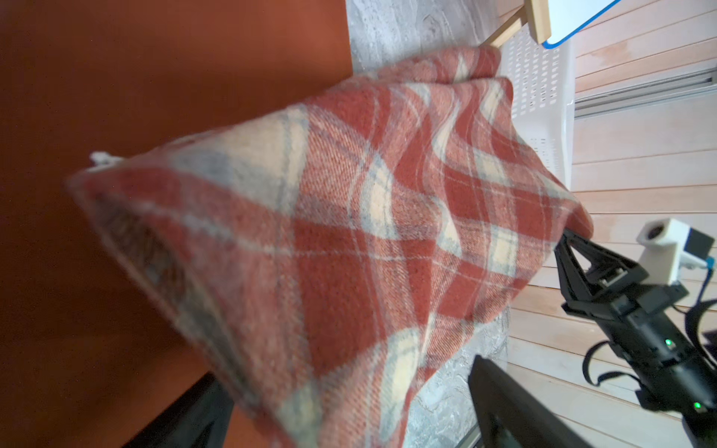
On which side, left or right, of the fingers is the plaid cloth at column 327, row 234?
left
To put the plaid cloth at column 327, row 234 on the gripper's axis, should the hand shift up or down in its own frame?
up
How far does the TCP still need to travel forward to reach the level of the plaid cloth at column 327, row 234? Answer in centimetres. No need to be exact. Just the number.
3
